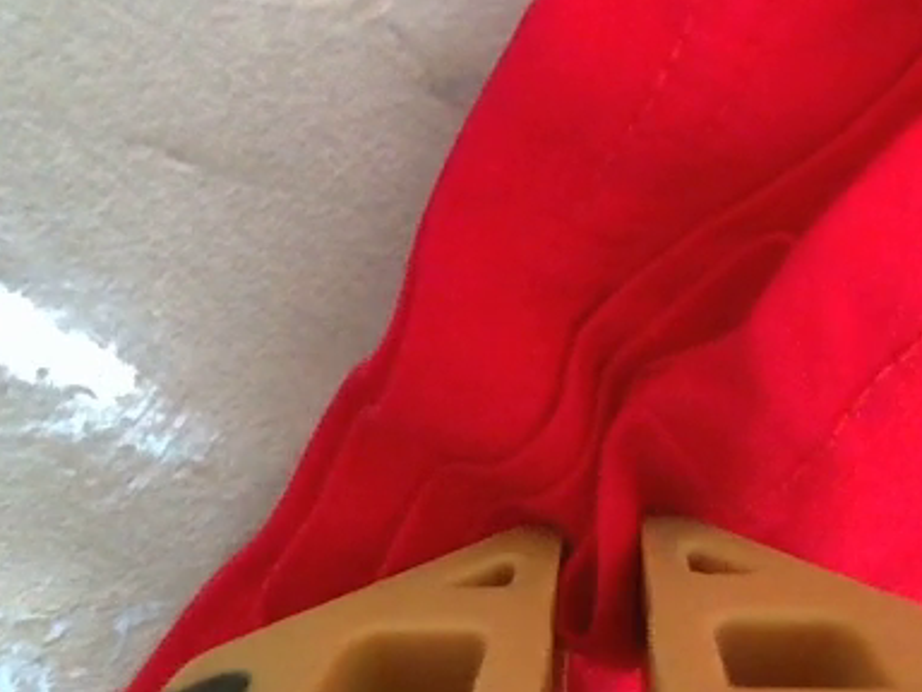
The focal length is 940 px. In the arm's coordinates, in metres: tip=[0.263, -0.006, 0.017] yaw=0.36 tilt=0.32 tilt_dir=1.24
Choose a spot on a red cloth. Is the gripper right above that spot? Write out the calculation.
Red cloth: at (649, 347)
Spot straight below the gripper: (596, 561)
Offset right in the picture ≈ 0.004 m
Offset up in the picture ≈ 0.023 m
Picture right, in the arm's axes = (cos(yaw), sin(yaw)) = (cos(0.36), sin(0.36)) = (0.936, 0.352)
Picture up, in the arm's axes = (-sin(yaw), cos(yaw)) = (-0.352, 0.936)
Move = offset right × picture right + offset up × picture up = 0.004 × (0.936, 0.352) + 0.023 × (-0.352, 0.936) = (-0.004, 0.023) m
Target = tip + move = (0.263, -0.006) + (-0.004, 0.023) = (0.259, 0.017) m
Distance to move = √((-0.004)² + 0.023²) = 0.023 m
Lined up (within 0.02 m)? 0.023 ≥ 0.02, so no
